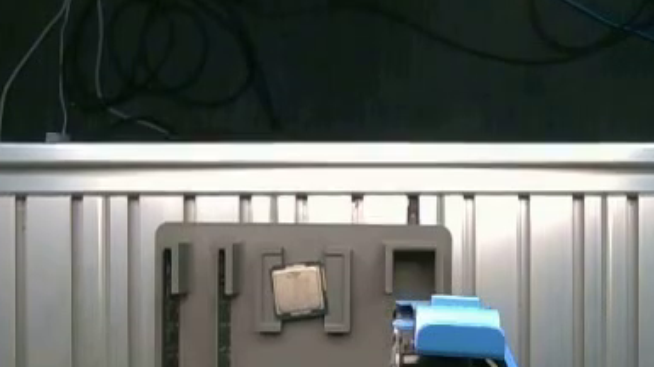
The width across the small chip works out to 3.5 cm.
